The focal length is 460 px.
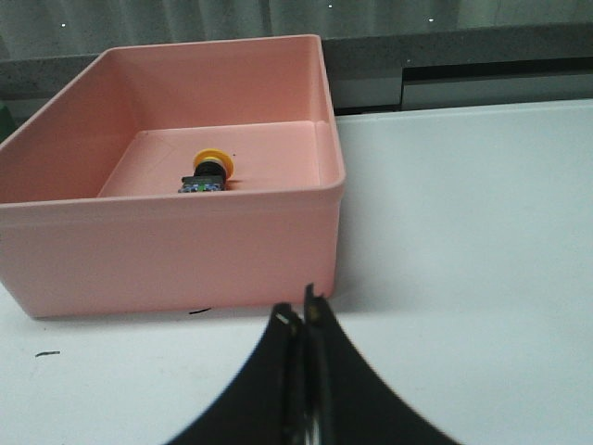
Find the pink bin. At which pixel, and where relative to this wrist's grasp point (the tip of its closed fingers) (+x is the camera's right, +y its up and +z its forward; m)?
(176, 236), offset (-0.073, 0.017, 0.157)

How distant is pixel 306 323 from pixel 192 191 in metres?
0.30

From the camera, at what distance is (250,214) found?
0.26 m

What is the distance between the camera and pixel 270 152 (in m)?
0.50

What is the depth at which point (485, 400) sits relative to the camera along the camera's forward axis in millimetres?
252

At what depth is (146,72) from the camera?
0.52 metres

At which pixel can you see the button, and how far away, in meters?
(209, 171), 0.411 meters

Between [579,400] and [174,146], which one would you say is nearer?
[579,400]

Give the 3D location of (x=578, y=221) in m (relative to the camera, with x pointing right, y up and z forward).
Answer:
(0.232, -0.008, 0.375)

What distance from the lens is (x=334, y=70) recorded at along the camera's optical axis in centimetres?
54.7

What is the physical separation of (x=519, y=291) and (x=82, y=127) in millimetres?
393

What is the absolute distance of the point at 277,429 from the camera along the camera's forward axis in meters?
0.06

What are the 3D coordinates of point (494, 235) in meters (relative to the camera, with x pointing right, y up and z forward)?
(0.161, -0.019, 0.369)

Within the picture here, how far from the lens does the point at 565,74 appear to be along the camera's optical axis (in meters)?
0.56

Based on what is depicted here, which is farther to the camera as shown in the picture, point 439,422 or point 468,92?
point 468,92

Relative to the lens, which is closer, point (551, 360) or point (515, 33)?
point (551, 360)

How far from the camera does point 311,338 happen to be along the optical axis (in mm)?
93

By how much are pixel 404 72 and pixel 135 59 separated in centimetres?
31.3

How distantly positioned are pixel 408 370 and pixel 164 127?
1.363 feet
